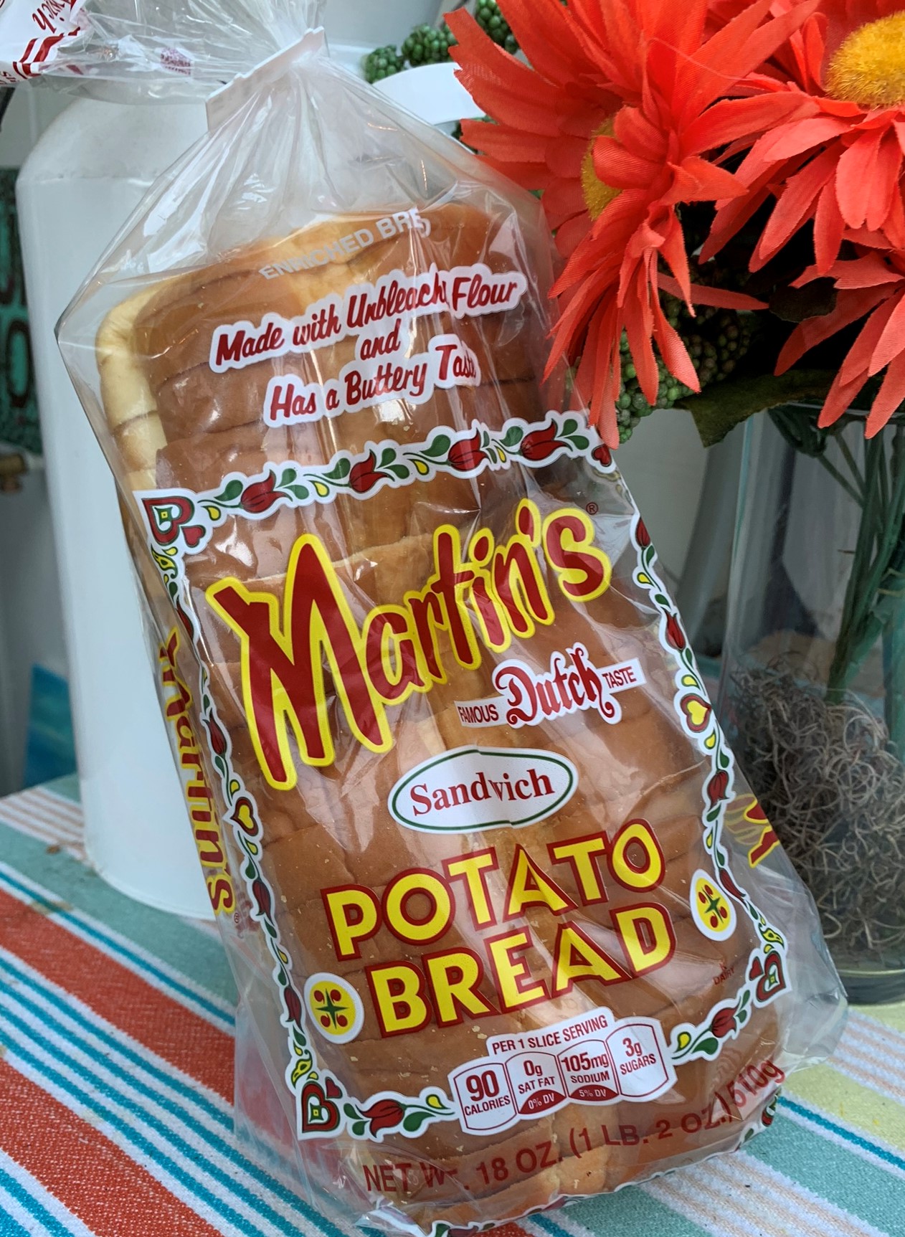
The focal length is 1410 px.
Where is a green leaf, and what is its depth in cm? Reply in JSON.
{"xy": [751, 400], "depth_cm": 36.0}
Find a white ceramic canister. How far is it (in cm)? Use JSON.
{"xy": [79, 476], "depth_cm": 46.3}
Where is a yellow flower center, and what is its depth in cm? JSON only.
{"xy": [592, 179], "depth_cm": 33.2}
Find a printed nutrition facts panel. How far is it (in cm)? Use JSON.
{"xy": [563, 1071], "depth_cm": 34.3}
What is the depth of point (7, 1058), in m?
0.420
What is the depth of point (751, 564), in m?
0.432
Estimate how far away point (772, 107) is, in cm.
30.0
